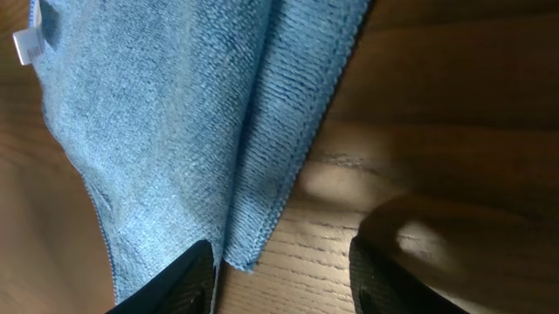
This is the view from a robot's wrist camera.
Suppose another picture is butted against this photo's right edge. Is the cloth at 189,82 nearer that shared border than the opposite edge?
No.
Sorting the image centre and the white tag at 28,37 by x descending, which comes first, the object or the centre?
The centre.
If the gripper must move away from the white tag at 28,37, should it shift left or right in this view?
Right.
